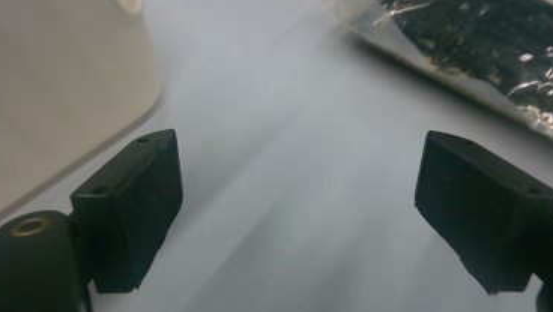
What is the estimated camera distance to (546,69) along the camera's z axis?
146 mm

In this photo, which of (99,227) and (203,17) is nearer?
(99,227)

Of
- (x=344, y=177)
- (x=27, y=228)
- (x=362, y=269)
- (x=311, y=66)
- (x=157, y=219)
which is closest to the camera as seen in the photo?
(x=27, y=228)

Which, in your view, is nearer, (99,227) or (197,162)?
(99,227)

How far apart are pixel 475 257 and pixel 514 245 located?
0.01 meters

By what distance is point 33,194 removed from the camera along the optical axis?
0.13 m

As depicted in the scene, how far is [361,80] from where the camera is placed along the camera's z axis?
0.17 meters

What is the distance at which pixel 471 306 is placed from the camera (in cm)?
11.4

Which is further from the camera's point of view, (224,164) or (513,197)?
(224,164)

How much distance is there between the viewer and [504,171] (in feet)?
0.25

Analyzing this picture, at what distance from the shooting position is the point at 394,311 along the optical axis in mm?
113

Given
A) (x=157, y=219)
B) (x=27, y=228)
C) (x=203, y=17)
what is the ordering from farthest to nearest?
1. (x=203, y=17)
2. (x=157, y=219)
3. (x=27, y=228)

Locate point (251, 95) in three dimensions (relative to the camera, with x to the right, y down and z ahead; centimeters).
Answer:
(-1.2, -3.1, 16.6)

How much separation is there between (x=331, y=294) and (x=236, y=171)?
6.3 centimetres

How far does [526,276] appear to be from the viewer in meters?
0.07

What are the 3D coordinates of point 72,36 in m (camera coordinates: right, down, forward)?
(-0.065, -0.038, 0.106)

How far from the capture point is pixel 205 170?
142mm

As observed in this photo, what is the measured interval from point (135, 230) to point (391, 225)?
0.315ft

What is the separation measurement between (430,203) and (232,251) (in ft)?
0.24

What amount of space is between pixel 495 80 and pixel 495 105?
12mm

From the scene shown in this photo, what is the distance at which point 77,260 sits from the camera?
0.203 ft

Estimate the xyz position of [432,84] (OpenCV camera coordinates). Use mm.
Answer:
(82, -38, 171)
